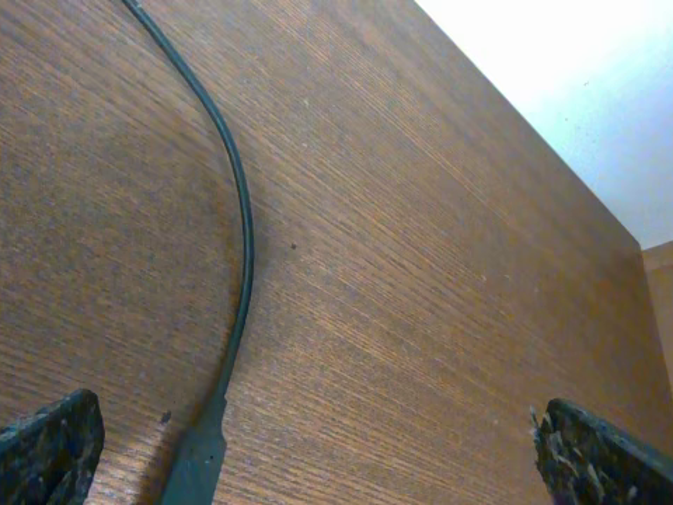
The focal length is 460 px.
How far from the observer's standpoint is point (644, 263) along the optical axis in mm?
506

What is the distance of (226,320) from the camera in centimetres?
15.7

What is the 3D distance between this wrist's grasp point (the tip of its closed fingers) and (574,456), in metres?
0.05

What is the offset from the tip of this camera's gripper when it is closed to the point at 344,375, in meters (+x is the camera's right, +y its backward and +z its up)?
(0.005, -0.087, -0.014)

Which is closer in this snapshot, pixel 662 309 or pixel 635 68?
pixel 635 68

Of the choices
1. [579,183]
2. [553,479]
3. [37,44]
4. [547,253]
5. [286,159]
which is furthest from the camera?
[579,183]

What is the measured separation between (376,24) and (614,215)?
35.0cm

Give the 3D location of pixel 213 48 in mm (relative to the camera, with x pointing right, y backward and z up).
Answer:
(-54, -197, 89)

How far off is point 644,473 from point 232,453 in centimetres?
11.3

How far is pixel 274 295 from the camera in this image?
0.17 metres

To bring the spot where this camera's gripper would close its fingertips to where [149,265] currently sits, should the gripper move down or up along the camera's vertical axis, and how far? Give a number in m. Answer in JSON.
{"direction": "up", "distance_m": 0.030}

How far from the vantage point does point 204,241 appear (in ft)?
0.53

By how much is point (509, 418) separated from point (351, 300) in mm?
119

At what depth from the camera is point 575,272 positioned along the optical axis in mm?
369

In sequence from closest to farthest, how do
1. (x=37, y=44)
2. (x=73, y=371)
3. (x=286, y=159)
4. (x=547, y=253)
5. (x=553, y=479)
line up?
(x=553, y=479), (x=73, y=371), (x=37, y=44), (x=286, y=159), (x=547, y=253)

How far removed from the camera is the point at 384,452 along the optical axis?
18.2 centimetres

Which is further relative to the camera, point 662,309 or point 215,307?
point 662,309

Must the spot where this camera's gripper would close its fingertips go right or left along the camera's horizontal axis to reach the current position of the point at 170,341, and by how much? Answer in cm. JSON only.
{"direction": "left", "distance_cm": 5.0}

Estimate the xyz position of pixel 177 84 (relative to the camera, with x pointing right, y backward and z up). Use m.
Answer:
(-0.063, -0.177, 0.066)

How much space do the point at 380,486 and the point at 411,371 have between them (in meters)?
0.05

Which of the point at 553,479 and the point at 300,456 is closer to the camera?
the point at 553,479

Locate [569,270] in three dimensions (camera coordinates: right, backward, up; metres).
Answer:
(0.184, -0.362, -0.014)

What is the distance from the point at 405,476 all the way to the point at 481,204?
18.5cm

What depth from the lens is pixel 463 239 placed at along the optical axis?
0.28 m

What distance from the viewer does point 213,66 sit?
7.60 inches

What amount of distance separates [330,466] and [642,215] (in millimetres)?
469

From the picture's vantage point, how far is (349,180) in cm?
22.5
